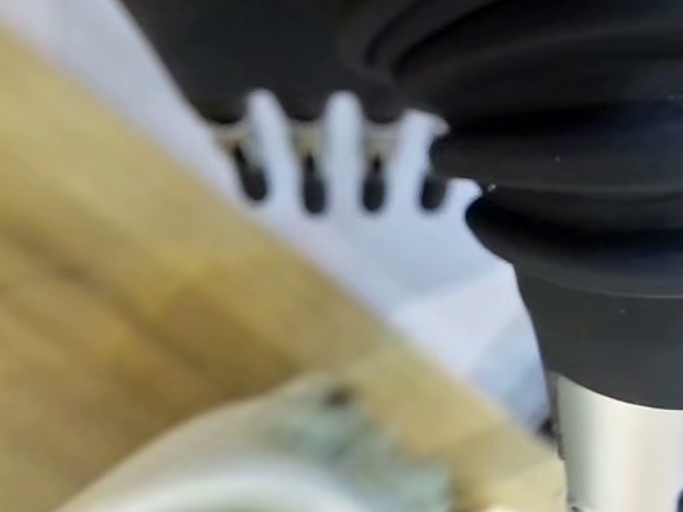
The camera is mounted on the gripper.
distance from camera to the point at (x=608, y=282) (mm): 59
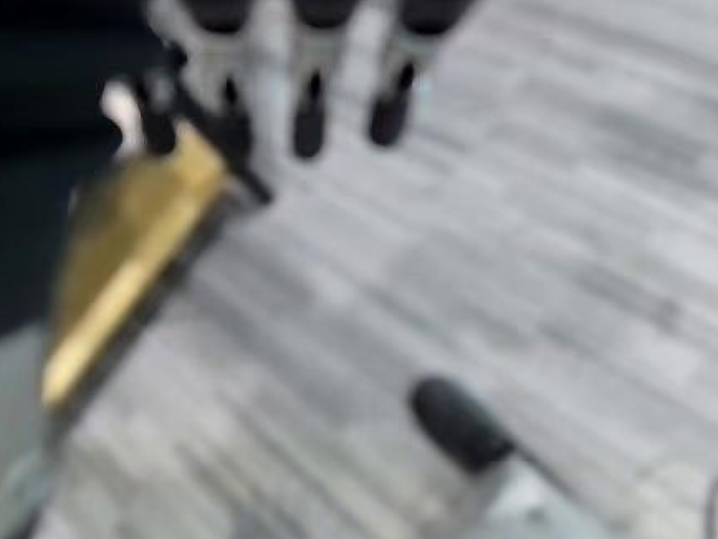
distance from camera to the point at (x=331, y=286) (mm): 727
